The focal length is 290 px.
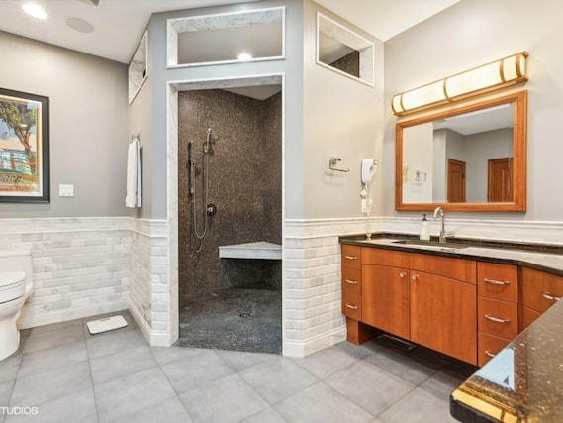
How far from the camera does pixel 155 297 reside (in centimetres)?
237

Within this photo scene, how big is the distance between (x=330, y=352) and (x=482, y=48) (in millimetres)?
2624

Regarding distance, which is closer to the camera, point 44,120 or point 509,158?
point 509,158

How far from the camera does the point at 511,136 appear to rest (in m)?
2.11

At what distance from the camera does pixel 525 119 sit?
203 cm

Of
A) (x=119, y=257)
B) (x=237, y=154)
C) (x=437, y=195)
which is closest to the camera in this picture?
(x=437, y=195)

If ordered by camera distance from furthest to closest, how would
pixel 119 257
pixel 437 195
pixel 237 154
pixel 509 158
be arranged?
pixel 237 154
pixel 119 257
pixel 437 195
pixel 509 158

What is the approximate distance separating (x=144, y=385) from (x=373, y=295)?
1.75 metres

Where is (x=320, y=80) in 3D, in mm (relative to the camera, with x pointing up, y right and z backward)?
(1065, 310, -2347)

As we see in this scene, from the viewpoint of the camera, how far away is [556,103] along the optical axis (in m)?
1.92

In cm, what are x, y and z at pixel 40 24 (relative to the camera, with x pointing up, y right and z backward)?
(163, -211, -241)

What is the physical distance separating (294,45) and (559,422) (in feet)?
8.09

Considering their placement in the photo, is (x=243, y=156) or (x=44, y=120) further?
(x=243, y=156)

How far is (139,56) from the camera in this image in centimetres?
286

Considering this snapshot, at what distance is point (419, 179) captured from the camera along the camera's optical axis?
104 inches

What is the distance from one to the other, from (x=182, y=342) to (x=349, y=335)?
1445 millimetres

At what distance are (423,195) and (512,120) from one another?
802 mm

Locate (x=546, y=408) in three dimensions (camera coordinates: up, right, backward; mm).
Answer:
(-245, 328, -370)

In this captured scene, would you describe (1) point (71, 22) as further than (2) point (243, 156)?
No

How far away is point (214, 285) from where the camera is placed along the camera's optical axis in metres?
3.78

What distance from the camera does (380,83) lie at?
111 inches

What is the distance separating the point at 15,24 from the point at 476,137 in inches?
157

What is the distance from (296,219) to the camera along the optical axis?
2269 mm
